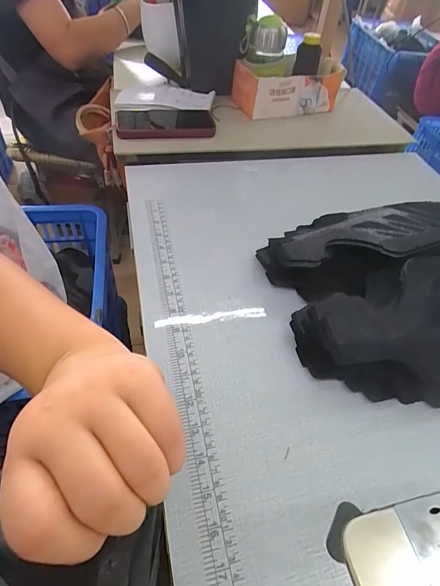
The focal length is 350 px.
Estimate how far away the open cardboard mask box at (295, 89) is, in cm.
70.0
